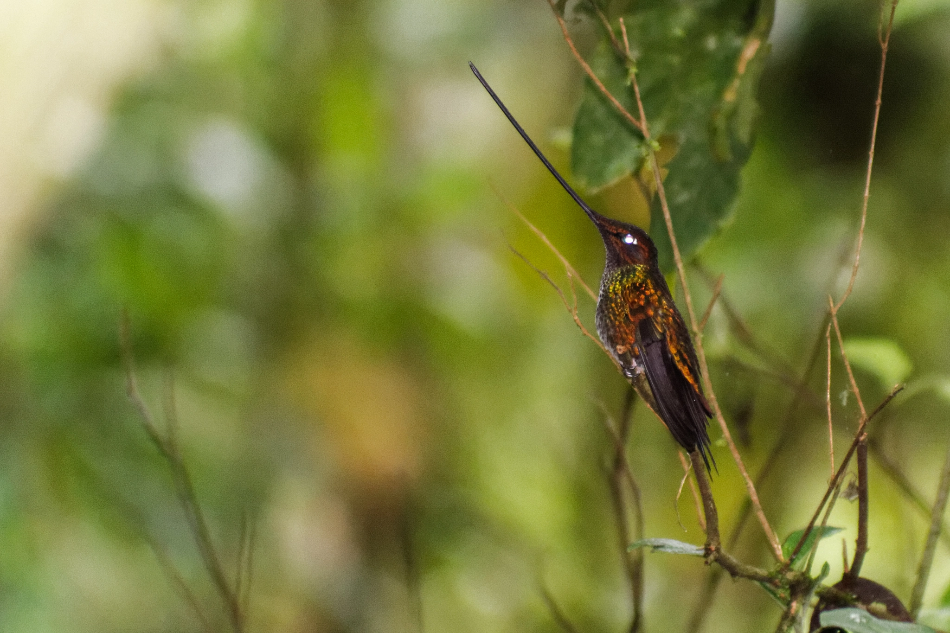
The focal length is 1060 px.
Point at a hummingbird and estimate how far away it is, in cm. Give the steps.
Pixel: (642, 321)
Endpoints: (474, 65), (714, 463)
Size in the image = √((714 − 474)² + (463 − 65)²) = 465 px
Real size ≈ 20.3 cm
Depth = focal length × real size / size in the image = 1060 × 20.3 / 465 = 46.3 cm
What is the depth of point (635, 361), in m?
0.46
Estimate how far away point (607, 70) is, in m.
0.58
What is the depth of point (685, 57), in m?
0.58
